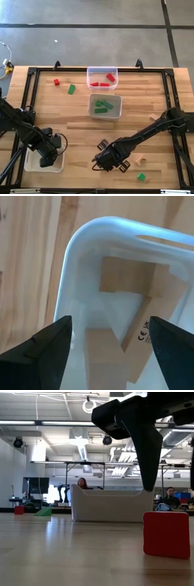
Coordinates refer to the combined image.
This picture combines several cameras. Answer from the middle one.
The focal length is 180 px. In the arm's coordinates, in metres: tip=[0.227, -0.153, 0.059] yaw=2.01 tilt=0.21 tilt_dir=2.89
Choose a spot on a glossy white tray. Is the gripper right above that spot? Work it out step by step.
Glossy white tray: at (150, 242)
Where the gripper would land: (97, 299)
Error right in the image ≈ 0.051 m
Error up in the image ≈ 0.058 m
Image right, in the arm's axes = (cos(yaw), sin(yaw)) = (cos(2.01), sin(2.01)) = (-0.425, 0.905)
Image up, in the arm's axes = (-sin(yaw), cos(yaw)) = (-0.905, -0.425)
Move = error right · image right + error up · image up = 0.051 · (-0.425, 0.905) + 0.058 · (-0.905, -0.425) = (-0.074, 0.022) m
Goal = tip + move = (0.227, -0.153) + (-0.074, 0.022) = (0.153, -0.131) m
Distance to move = √((-0.074)² + 0.022²) = 0.077 m
Lined up (within 0.02 m)? 0.077 ≥ 0.02, so no
